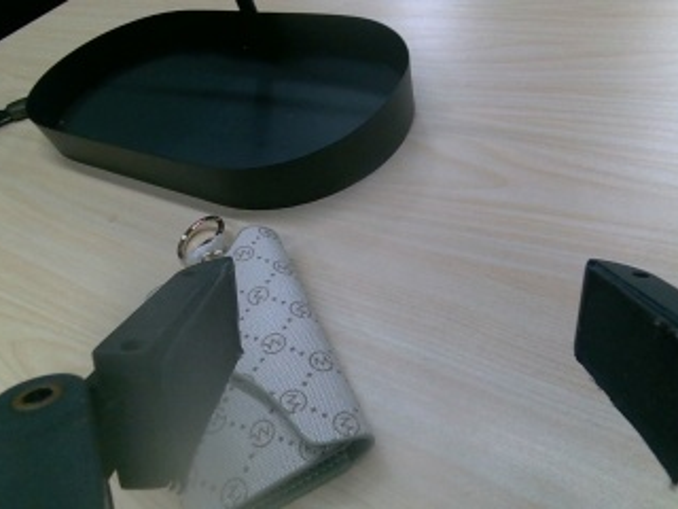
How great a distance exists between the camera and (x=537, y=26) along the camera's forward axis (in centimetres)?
30.2

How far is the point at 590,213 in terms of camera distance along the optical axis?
197 mm

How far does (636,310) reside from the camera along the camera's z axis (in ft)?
0.244

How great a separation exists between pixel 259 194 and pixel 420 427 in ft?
0.457

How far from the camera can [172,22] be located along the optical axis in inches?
15.33

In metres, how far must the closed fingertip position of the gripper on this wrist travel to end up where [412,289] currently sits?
0.086

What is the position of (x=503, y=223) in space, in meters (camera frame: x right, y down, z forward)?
(0.075, -0.014, 0.205)

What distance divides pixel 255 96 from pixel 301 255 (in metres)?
0.155

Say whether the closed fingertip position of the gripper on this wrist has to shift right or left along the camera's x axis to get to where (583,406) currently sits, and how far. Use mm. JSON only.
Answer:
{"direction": "right", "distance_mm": 67}

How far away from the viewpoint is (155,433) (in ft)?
0.229

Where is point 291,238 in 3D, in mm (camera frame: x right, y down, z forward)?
(-23, -8, 232)

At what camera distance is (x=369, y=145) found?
0.236m

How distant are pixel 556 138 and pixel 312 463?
0.194m

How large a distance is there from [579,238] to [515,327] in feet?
0.172

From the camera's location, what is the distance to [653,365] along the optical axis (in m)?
0.070

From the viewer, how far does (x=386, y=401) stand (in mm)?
168

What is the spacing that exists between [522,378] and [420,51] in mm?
241

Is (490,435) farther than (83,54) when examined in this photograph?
No

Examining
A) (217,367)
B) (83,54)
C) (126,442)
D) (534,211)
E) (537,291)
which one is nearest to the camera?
(126,442)

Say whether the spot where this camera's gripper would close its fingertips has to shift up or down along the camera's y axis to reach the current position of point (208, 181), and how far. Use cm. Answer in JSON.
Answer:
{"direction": "up", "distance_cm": 4.5}

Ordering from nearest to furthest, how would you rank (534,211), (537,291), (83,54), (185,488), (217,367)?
1. (217,367)
2. (185,488)
3. (537,291)
4. (534,211)
5. (83,54)

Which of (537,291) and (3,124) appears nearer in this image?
(537,291)

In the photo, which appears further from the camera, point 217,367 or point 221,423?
point 221,423

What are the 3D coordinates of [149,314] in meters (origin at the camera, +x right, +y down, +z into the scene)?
(-0.032, 0.010, 0.079)

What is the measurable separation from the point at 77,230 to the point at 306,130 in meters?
0.147

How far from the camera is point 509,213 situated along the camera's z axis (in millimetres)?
208

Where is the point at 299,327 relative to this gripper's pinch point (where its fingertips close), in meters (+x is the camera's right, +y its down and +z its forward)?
(-0.029, 0.020, 0.057)
